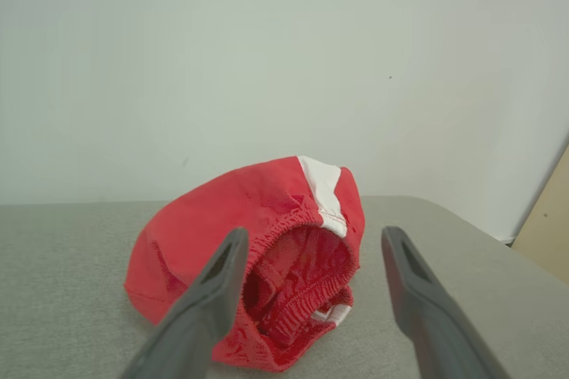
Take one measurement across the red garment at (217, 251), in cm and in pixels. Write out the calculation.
Actual size ≈ 14.9 cm
Endpoints: (138, 238), (352, 275)
Size in the image = √((352 - 138)² + (275 - 238)²) = 217 px
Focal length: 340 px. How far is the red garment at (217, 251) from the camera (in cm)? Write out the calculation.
Distance from the camera = focal length × actual size / size in the image = 340 × 14.9 / 217 = 23.3 cm
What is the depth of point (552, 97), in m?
1.048
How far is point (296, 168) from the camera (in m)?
0.245
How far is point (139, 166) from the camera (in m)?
0.537
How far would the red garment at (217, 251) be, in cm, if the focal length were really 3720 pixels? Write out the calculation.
Distance from the camera = focal length × actual size / size in the image = 3720 × 14.9 / 217 = 255.4 cm
